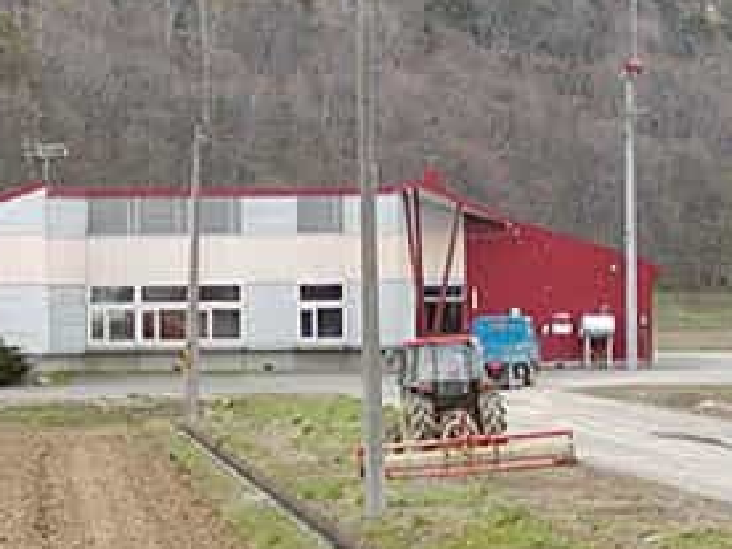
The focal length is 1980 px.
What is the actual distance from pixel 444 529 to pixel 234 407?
22.5m

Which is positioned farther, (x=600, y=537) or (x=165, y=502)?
(x=165, y=502)

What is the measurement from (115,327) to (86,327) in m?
0.88

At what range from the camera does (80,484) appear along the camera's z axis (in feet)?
89.1

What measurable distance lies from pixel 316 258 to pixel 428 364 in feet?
90.7

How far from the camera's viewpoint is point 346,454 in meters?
27.9

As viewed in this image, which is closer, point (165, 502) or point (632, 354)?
point (165, 502)

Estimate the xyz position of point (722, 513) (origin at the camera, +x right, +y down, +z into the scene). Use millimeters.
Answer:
(3571, 2396, 20030)

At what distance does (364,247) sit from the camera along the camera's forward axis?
67.3 ft

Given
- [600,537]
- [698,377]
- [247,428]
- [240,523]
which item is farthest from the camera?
[698,377]

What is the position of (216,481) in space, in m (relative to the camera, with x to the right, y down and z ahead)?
(-2.06, 2.84, 27.09)

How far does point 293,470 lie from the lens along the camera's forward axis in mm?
26578

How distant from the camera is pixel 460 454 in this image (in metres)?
26.7

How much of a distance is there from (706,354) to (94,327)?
21.1 m

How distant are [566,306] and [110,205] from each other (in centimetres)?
1383

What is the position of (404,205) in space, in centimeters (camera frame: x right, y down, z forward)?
(111, -200, 5796)

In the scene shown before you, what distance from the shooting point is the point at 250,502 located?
23887mm

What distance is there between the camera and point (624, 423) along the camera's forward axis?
3640 cm

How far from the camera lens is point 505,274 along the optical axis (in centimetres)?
5902

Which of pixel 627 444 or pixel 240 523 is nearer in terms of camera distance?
pixel 240 523

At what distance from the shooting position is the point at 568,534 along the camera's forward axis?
59.4ft

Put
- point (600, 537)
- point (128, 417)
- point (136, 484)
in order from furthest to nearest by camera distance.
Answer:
point (128, 417), point (136, 484), point (600, 537)

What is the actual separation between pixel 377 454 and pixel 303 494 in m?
2.97
